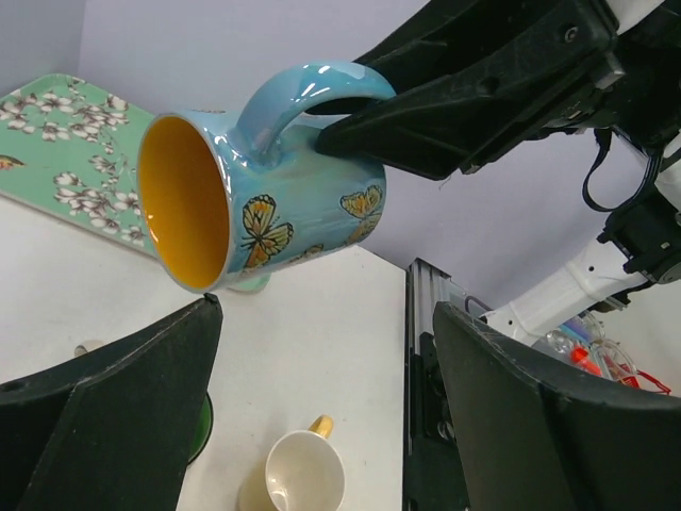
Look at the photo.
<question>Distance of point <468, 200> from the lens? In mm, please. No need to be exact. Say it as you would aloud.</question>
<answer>Eight hundred one millimetres</answer>
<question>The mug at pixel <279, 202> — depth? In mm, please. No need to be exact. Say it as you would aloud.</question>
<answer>One hundred eighty-one millimetres</answer>
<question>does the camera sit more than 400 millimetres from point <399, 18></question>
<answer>Yes</answer>
